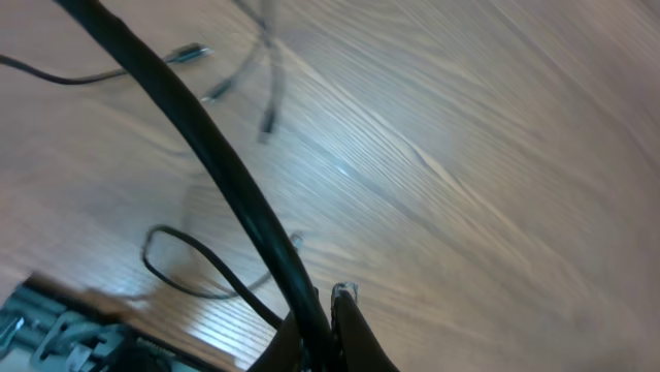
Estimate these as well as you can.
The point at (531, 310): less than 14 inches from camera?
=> Nope.
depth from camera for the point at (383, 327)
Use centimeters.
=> About 45.2 centimeters.
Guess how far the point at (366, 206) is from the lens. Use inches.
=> About 16.9 inches.
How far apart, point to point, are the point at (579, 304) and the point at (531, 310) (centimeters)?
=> About 8.8 centimeters.
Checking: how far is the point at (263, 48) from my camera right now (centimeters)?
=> About 38.1 centimeters.
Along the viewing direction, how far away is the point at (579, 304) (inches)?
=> About 20.5 inches.
